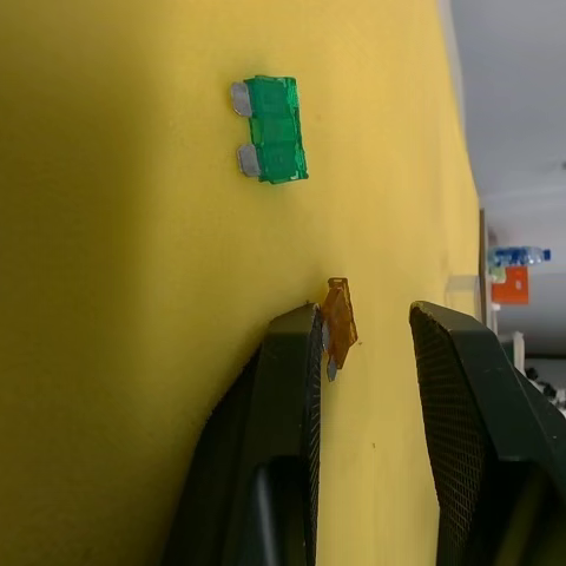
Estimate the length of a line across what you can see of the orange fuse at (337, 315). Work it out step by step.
Actual span ≈ 2.1 cm
Endpoints: (334, 277), (343, 365)
Apparent span = sqrt((343 - 334)^2 + (365 - 277)^2) = 88 px
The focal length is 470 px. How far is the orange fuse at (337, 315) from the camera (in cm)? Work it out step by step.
Distance from the camera = focal length * actual span / apparent span = 470 * 2.1 / 88 = 11.2 cm
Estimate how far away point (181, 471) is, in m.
0.068
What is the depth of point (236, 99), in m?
0.085
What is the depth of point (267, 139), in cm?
9.1
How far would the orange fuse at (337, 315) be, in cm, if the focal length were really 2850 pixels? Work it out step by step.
Distance from the camera = focal length * actual span / apparent span = 2850 * 2.1 / 88 = 68.0 cm
